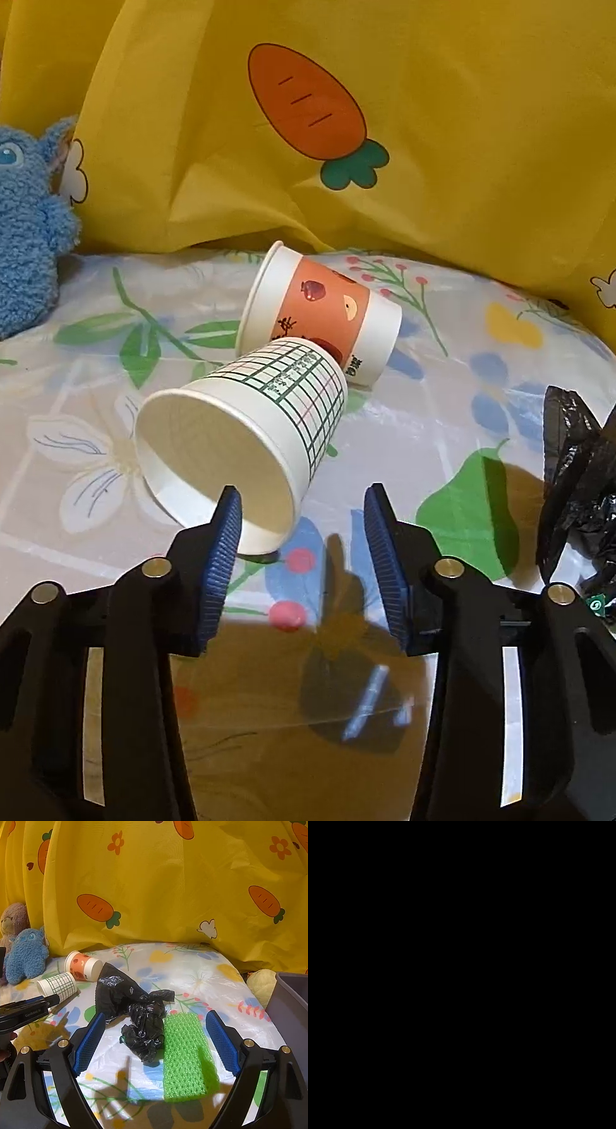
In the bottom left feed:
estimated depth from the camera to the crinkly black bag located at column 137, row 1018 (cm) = 20.5
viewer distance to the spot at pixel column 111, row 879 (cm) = 36.1
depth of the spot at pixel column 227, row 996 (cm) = 26.4
